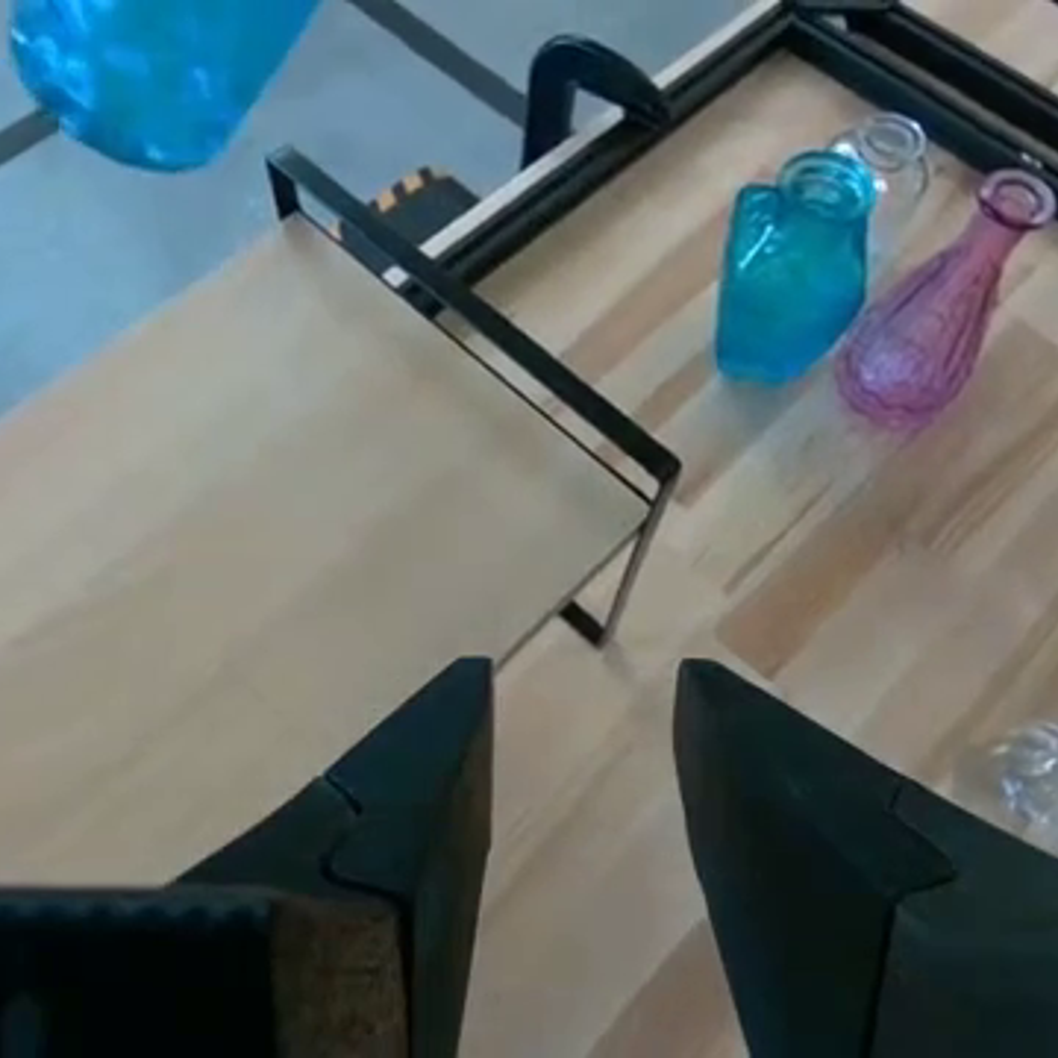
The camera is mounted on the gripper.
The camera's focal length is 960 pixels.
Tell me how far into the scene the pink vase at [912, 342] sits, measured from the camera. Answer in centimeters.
The pink vase at [912, 342] sits 49.4 cm from the camera.
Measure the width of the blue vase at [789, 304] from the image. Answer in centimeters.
The estimated width of the blue vase at [789, 304] is 6.8 cm.
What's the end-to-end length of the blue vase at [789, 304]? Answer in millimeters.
Based on the photo, the length of the blue vase at [789, 304] is estimated at 123 mm.
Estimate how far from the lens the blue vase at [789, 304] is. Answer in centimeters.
Looking through the camera, the blue vase at [789, 304] is about 47.5 cm away.
